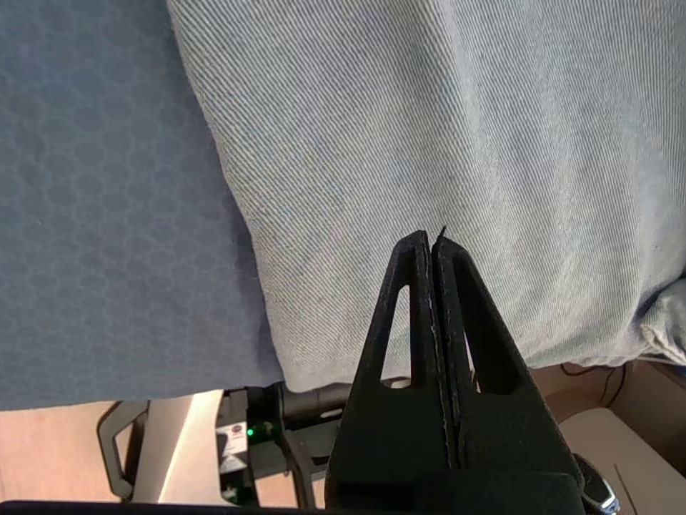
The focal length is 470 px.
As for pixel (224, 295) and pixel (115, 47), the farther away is pixel (224, 295).
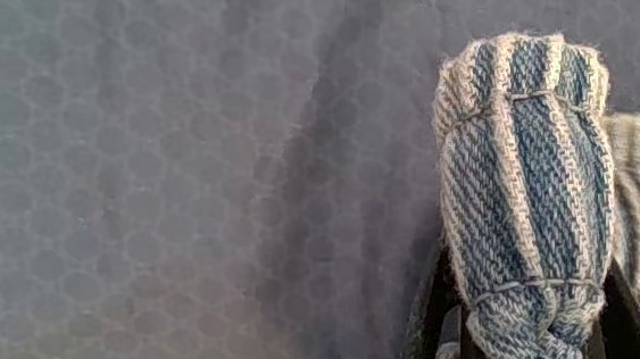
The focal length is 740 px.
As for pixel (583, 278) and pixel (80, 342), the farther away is pixel (80, 342).
